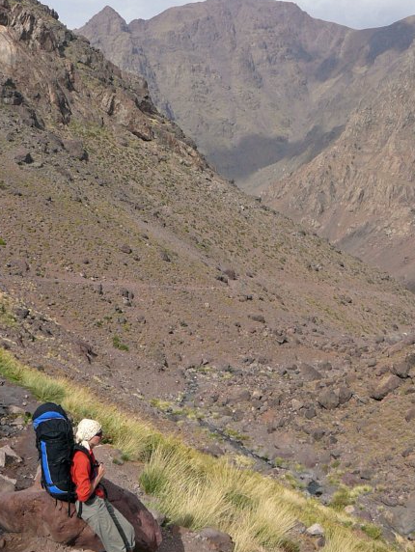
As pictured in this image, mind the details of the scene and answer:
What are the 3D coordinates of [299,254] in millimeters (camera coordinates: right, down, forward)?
(9605, -2256, 62806)

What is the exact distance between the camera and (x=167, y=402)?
2884cm

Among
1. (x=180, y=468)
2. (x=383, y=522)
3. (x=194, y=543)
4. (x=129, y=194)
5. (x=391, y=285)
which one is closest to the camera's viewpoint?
(x=194, y=543)

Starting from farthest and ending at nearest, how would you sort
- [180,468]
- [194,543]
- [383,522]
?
[383,522]
[180,468]
[194,543]

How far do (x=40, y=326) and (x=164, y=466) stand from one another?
2198 centimetres

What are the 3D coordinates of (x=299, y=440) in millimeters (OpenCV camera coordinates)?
(3566, 6367, 23247)

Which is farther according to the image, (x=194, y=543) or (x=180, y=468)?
(x=180, y=468)

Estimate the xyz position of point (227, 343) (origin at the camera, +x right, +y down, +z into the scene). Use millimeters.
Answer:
(1286, 4358, 39058)

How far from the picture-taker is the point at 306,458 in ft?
71.4

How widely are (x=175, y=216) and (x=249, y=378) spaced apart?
26.9 metres

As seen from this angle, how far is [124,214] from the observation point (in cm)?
5159

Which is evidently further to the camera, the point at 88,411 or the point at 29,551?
the point at 88,411

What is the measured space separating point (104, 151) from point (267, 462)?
45.3 m

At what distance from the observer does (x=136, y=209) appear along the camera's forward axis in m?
54.0

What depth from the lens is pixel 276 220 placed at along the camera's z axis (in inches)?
2740

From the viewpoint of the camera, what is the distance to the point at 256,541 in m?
7.39

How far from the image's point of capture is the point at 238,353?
3821cm

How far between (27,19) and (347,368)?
52.4 m

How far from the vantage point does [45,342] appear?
28135 mm

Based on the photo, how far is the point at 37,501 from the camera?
18.8ft

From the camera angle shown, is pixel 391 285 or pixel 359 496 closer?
pixel 359 496

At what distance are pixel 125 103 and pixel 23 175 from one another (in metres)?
22.9

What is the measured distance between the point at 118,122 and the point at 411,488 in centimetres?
5586
